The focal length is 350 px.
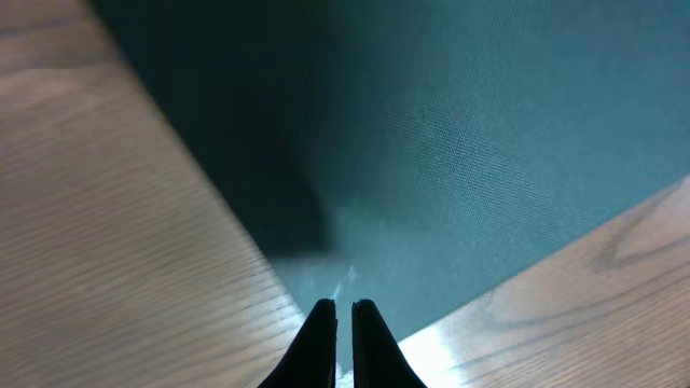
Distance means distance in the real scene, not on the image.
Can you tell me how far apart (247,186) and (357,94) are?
75 mm

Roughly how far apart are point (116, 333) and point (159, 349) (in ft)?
0.080

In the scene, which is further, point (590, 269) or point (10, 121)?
point (590, 269)

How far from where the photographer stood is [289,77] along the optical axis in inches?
6.79

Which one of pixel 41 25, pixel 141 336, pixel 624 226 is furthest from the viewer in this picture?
pixel 624 226

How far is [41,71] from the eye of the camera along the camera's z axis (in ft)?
0.518

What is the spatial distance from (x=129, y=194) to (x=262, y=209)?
0.220 ft

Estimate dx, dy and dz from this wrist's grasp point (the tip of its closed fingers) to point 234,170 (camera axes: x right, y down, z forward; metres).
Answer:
(-0.058, -0.046, 0.086)

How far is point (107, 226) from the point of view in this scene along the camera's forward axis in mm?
180

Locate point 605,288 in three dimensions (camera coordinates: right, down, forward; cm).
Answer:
(18.5, 6.7, 24.9)

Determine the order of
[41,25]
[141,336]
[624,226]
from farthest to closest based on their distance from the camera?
[624,226], [141,336], [41,25]

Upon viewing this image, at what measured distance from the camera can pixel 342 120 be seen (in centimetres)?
18.2

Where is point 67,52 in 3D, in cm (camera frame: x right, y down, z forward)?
(-12.8, -6.5, 15.8)

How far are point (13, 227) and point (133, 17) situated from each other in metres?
0.120

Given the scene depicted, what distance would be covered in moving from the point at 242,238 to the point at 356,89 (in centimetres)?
10.1

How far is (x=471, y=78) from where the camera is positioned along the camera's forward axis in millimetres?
191

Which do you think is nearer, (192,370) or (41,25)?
(41,25)

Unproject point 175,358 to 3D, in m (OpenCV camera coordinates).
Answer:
(-0.101, 0.096, 0.204)

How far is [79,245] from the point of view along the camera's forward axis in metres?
0.179

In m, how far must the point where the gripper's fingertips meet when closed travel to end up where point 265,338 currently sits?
0.137

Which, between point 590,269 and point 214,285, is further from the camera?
point 590,269

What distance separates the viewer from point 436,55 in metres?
0.184

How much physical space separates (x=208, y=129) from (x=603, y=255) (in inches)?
10.49

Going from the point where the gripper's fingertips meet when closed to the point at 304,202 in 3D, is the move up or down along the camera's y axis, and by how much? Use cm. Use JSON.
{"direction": "up", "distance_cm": 3.0}

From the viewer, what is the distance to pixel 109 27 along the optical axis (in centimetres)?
15.7

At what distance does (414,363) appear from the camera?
236 millimetres

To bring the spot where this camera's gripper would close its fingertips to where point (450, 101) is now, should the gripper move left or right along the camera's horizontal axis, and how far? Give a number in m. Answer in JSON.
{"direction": "right", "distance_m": 0.057}
